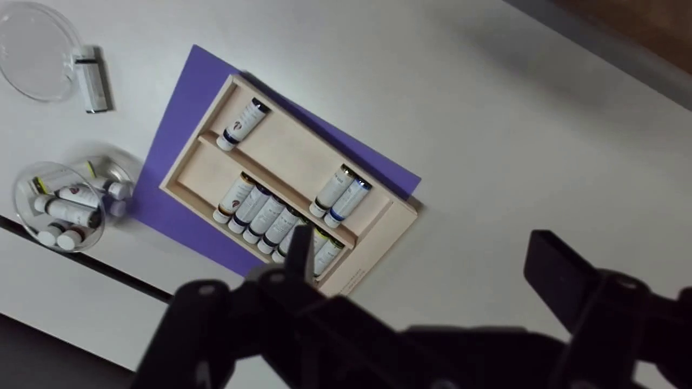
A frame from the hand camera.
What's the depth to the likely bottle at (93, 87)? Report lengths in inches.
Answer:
19.5 inches.
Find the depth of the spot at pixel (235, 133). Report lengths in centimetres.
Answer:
49.8 centimetres.
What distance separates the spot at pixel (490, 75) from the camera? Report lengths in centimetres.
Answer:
48.0 centimetres.
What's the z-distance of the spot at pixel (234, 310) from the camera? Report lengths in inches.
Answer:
4.3 inches.
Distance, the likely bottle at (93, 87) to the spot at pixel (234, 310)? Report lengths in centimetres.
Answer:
51.0 centimetres.
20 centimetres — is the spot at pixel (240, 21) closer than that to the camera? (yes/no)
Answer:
No.
